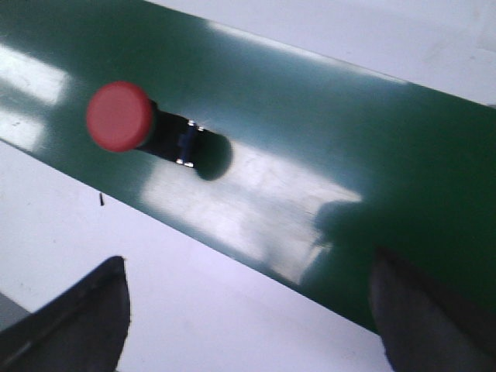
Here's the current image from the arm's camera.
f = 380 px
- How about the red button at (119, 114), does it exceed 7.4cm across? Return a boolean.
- False
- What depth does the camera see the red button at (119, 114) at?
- 7.1in.
